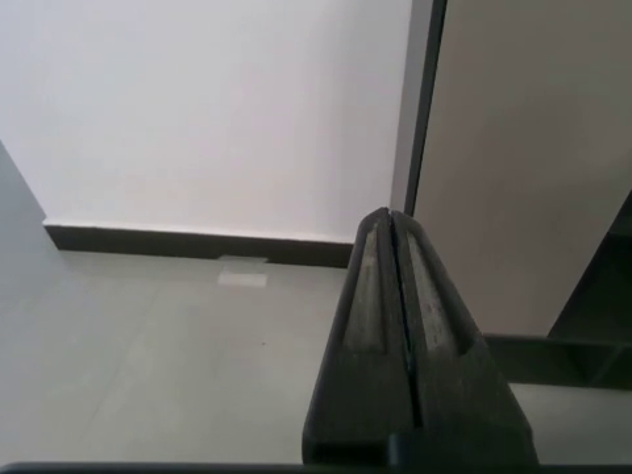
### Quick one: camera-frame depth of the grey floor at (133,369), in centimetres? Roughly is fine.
About 60 centimetres.

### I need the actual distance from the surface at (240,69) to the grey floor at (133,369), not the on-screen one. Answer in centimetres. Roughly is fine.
About 42 centimetres.

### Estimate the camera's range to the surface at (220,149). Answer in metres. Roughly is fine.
About 0.60 metres.

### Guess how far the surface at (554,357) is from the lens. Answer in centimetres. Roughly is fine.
About 58 centimetres.

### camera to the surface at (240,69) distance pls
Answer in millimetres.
About 523 millimetres.

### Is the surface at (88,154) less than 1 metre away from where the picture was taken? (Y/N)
Y.

